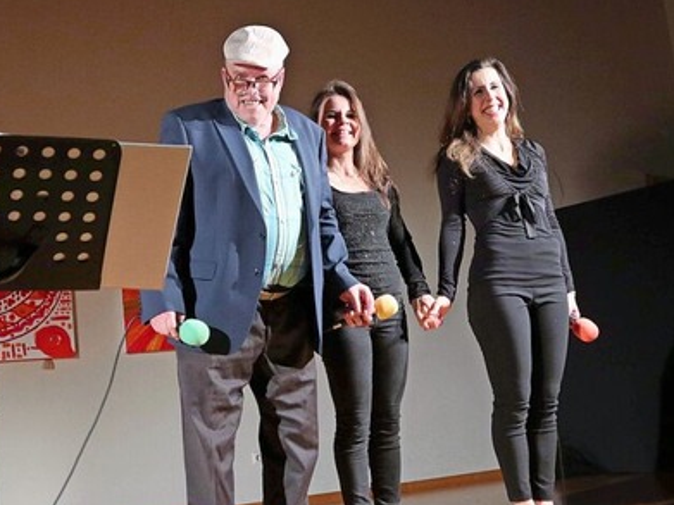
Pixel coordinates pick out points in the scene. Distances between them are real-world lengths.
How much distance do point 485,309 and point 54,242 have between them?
1.43 m

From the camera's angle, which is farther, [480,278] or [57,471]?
[57,471]

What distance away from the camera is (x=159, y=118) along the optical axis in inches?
215

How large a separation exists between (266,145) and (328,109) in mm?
577

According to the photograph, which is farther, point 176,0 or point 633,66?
point 633,66

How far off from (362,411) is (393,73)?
372cm

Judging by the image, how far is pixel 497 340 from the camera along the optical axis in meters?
2.89

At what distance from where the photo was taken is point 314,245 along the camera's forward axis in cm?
242

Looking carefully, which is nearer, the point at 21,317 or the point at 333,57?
the point at 21,317

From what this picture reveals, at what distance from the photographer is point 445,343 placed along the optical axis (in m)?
6.00

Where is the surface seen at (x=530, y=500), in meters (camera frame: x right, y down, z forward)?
(0.52, 0.67, 2.88)

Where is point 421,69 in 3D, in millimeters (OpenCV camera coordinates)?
(499, -1080, 6250)

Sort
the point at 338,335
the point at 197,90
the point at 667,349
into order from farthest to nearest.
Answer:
1. the point at 197,90
2. the point at 667,349
3. the point at 338,335

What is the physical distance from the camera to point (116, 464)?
16.7ft

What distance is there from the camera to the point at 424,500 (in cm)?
508

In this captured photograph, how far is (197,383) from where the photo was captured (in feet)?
7.51

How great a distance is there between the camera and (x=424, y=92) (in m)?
6.23

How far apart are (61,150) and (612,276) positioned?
11.6 feet

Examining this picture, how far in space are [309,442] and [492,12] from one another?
464cm

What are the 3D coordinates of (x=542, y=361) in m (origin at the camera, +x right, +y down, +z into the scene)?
(0.57, 0.30, 2.94)

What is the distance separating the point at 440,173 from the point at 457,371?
304cm

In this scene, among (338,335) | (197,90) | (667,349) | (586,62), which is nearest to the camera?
(338,335)

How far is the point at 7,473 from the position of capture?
4.86 metres
